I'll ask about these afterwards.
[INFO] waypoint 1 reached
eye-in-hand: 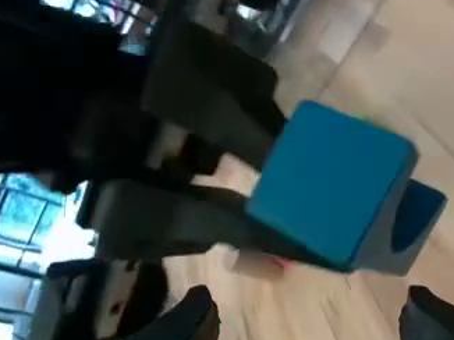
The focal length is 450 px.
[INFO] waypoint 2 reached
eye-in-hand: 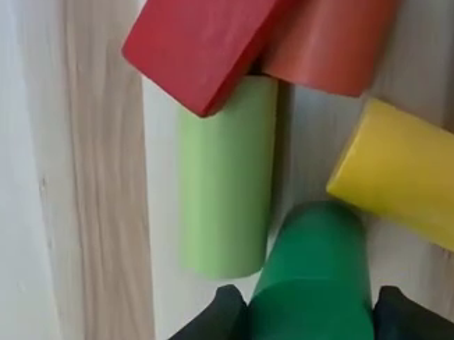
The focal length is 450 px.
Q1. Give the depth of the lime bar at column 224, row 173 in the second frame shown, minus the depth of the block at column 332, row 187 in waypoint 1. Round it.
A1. 3 cm.

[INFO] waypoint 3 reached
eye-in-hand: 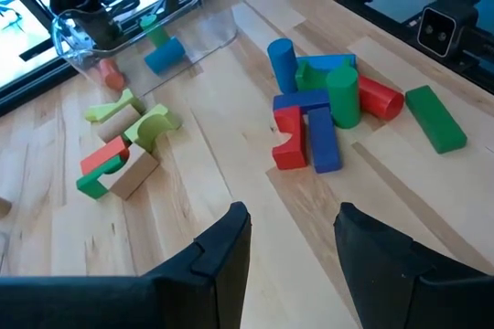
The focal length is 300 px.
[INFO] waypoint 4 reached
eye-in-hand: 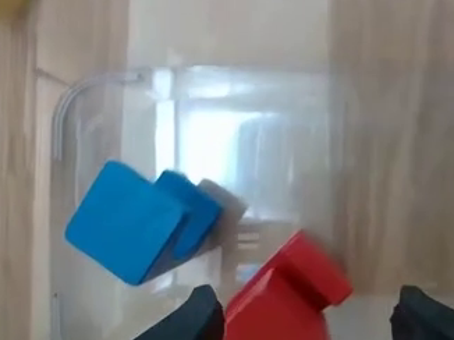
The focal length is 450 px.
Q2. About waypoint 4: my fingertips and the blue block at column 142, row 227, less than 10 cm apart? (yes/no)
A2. Yes.

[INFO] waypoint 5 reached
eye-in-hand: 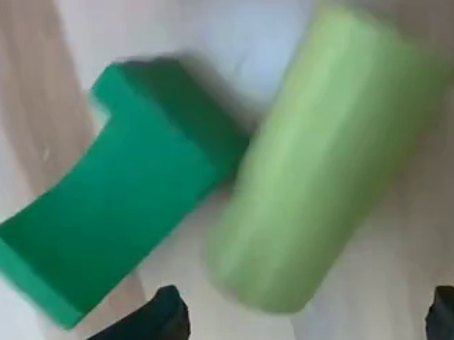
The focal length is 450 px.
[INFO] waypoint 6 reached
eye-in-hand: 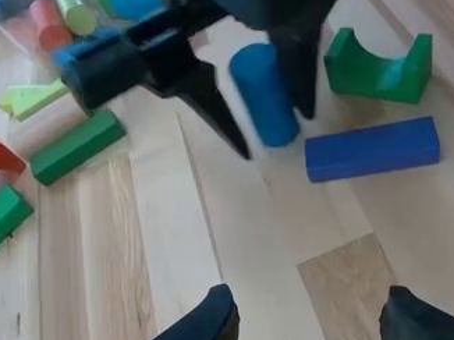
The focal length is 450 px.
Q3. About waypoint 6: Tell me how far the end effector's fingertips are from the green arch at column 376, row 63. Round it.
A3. 23 cm.

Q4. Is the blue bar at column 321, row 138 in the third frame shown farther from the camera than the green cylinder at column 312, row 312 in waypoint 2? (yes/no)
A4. Yes.

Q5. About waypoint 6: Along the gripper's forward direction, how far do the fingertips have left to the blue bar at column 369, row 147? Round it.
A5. 16 cm.

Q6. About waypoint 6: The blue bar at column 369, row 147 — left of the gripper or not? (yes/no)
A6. No.

